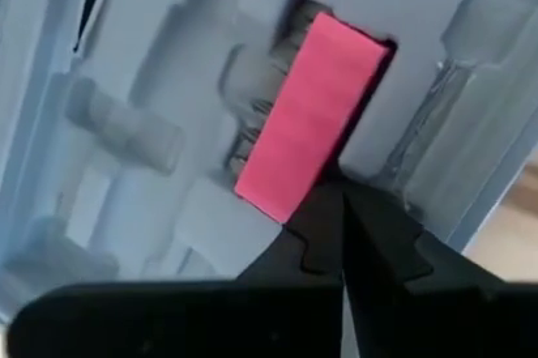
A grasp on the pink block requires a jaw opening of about 0.7 inches.
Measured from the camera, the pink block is 3.7 inches away.
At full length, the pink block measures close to 1.9 inches.
